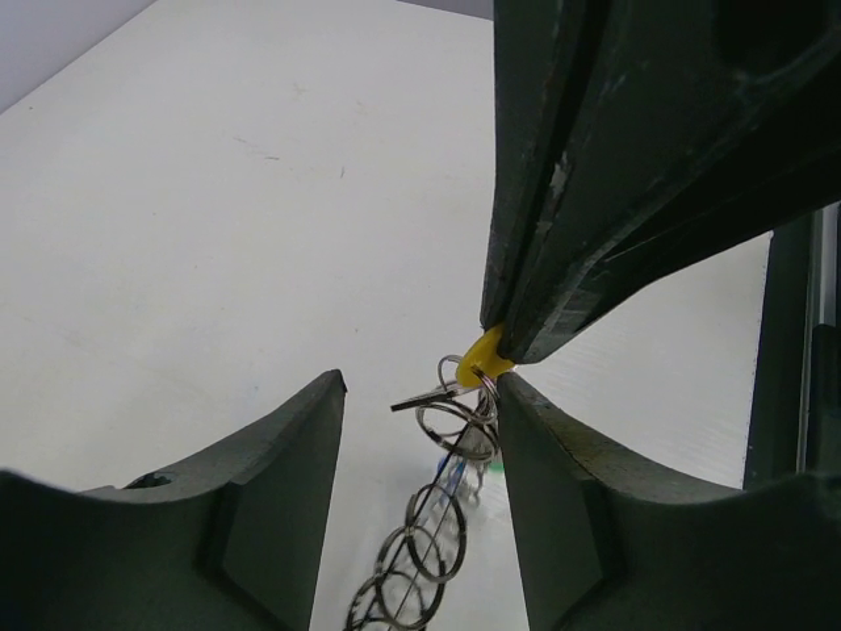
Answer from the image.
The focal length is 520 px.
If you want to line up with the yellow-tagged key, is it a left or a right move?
Right.
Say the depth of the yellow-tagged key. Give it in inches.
4.5 inches.
